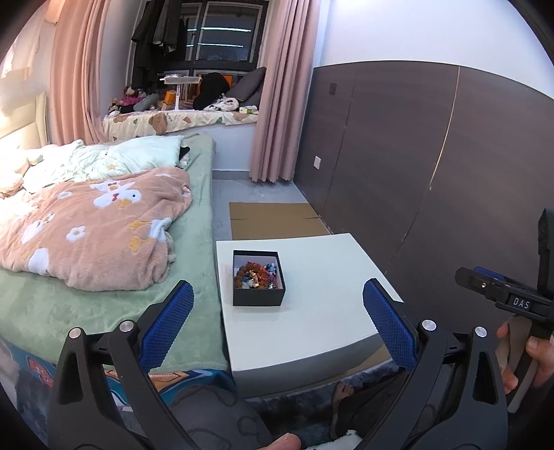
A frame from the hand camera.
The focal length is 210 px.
camera-nearest of the spot at (x=243, y=239) and the dark panelled wall at (x=433, y=173): The dark panelled wall at (x=433, y=173).
camera-nearest of the bed at (x=109, y=314) and the pink flowered blanket at (x=94, y=225): The bed.
camera-nearest of the spot at (x=421, y=207) and the low white table at (x=329, y=312): The low white table at (x=329, y=312).
camera-nearest of the spot at (x=135, y=67) and the small black open box at (x=258, y=280): The small black open box at (x=258, y=280).
camera-nearest of the spot at (x=427, y=181) and the spot at (x=281, y=276): The spot at (x=281, y=276).
the spot at (x=435, y=90) depth: 58 centimeters.
camera depth of the spot at (x=441, y=212): 65 centimeters.
